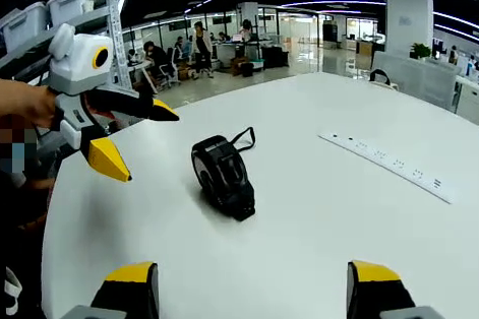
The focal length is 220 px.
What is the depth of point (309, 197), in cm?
28.5
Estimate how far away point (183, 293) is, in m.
0.182
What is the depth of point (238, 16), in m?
5.244
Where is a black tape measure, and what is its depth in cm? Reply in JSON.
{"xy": [220, 167], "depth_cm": 24.3}
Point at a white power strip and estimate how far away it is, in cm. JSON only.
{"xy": [407, 171], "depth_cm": 30.8}
